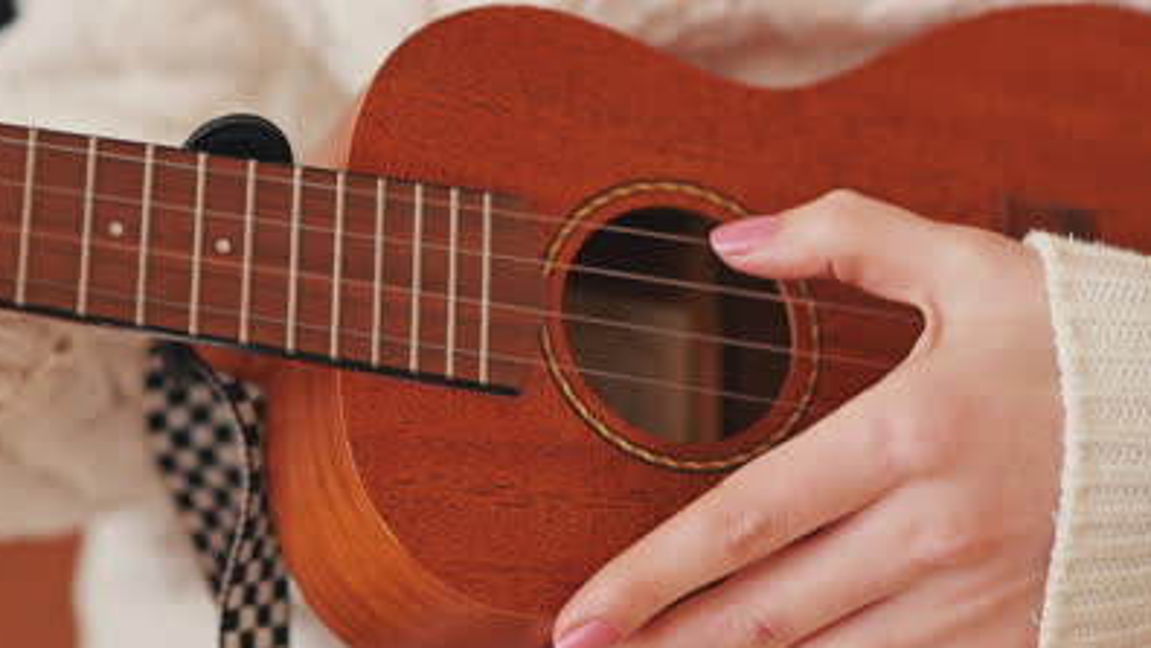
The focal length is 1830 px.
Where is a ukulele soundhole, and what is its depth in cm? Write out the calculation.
Pixel: (675, 332)
Edge pixels: (582, 210), (762, 448)
Size in pixels = √((762 − 582)² + (448 − 210)²) = 298 px
Physical size ≈ 6.5 cm
Distance = focal length × physical size / size in pixels = 1830 × 6.5 / 298 = 39.9 cm
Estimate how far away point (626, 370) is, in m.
0.405
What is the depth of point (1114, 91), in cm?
41.8
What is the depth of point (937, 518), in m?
0.345
